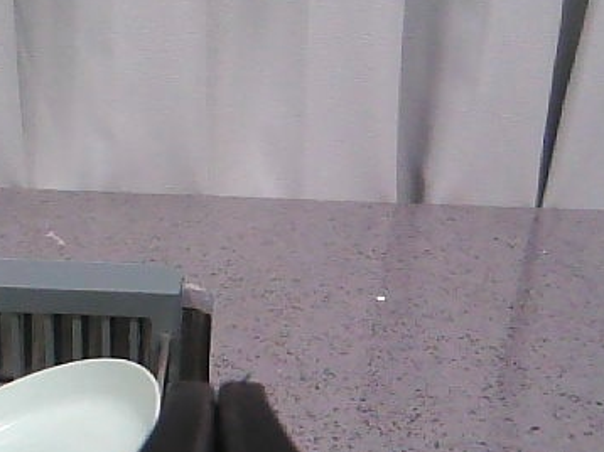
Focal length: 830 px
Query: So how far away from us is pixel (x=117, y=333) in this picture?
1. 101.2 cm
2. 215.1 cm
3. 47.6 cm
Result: 3. 47.6 cm
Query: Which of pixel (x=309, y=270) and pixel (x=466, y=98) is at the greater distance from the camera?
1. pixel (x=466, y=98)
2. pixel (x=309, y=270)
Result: 1. pixel (x=466, y=98)
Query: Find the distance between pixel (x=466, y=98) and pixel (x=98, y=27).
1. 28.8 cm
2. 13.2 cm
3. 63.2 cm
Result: 1. 28.8 cm
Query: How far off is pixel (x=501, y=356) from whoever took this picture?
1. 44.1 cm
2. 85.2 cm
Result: 1. 44.1 cm
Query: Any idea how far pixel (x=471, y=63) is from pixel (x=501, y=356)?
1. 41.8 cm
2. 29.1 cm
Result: 2. 29.1 cm
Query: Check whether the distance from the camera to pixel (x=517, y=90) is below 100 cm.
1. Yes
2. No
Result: 1. Yes
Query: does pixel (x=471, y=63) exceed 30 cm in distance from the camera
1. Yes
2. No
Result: 1. Yes
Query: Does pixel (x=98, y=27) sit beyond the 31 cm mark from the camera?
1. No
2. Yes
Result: 2. Yes
